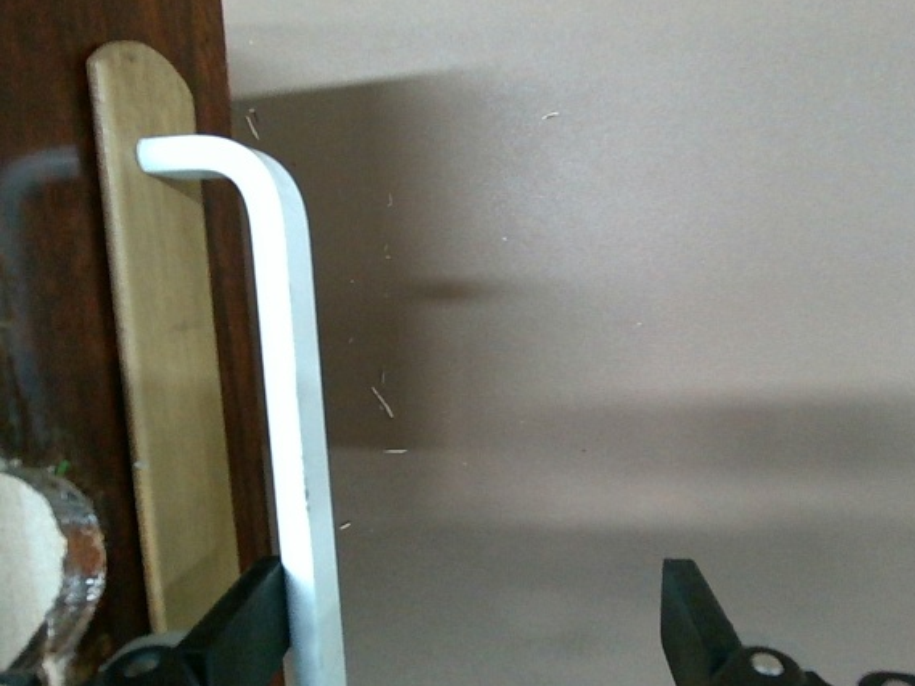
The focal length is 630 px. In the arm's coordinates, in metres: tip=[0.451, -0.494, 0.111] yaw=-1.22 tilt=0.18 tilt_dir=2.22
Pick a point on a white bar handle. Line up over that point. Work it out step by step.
White bar handle: pixel (315, 677)
Where the gripper would land: (543, 437)
Gap right in the image ≈ -0.031 m
Gap up in the image ≈ -0.010 m
Image right, in the arm's axes = (cos(yaw), sin(yaw)) = (cos(-1.22), sin(-1.22)) = (0.344, -0.939)
Image up, in the arm's axes = (-sin(yaw), cos(yaw)) = (0.939, 0.344)
Move = gap right × image right + gap up × image up = -0.031 × (0.344, -0.939) + (-0.010) × (0.939, 0.344) = (-0.020, 0.026) m
Target = tip + move = (0.451, -0.494) + (-0.020, 0.026) = (0.431, -0.468) m
Distance to move = √((-0.020)² + 0.026²) = 0.033 m
Lined up before moving (within 0.02 m)? 0.033 ≥ 0.02, so no
